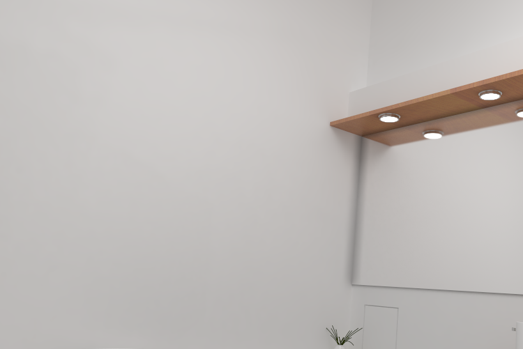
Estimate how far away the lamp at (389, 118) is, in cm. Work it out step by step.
Opposite edges: (378, 117), (400, 117)
True size ≈ 11.2 cm
Apparent size = 400 - 378 = 22 px
Focal length ≈ 570 px
Depth = focal length * true size / apparent size = 570 * 11.2 / 22 = 290.2 cm
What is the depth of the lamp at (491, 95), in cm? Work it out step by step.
Opposite edges: (478, 94), (501, 93)
True size ≈ 10.6 cm
Apparent size = sqrt((501 - 478)^2 + (94 - 93)^2) = 23 px
Depth = focal length * true size / apparent size = 570 * 10.6 / 23 = 262.7 cm
